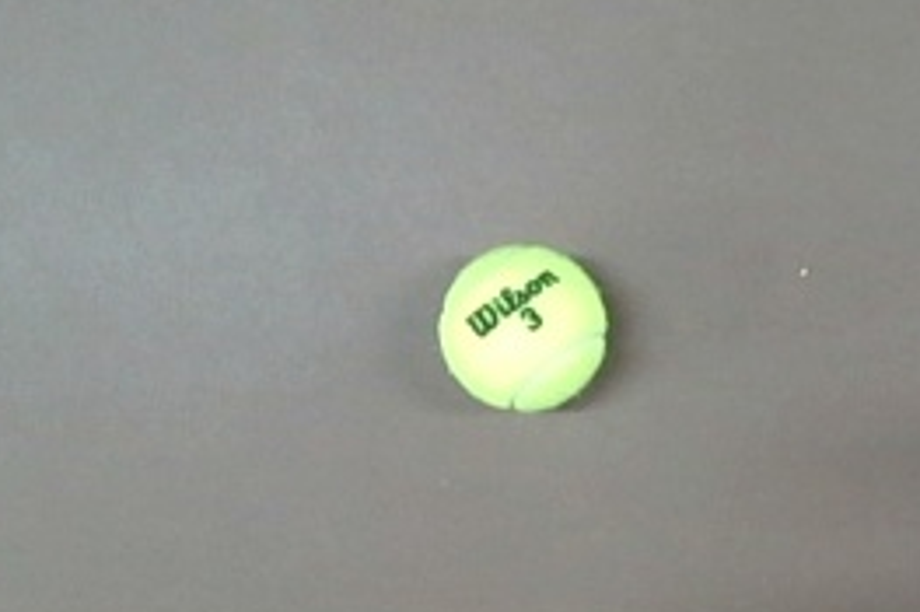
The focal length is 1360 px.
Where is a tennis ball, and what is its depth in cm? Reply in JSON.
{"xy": [526, 316], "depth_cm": 53.6}
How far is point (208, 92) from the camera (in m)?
0.59
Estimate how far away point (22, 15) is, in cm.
58.5
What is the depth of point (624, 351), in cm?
59.8
